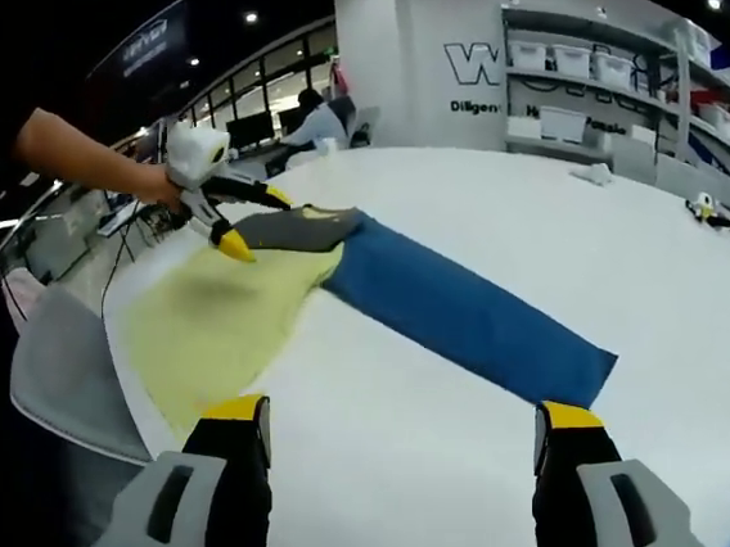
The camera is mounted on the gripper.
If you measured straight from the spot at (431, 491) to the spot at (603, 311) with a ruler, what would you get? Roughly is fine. 0.25 m.
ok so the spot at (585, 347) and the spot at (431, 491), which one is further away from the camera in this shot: The spot at (585, 347).
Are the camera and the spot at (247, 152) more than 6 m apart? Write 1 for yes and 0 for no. 0
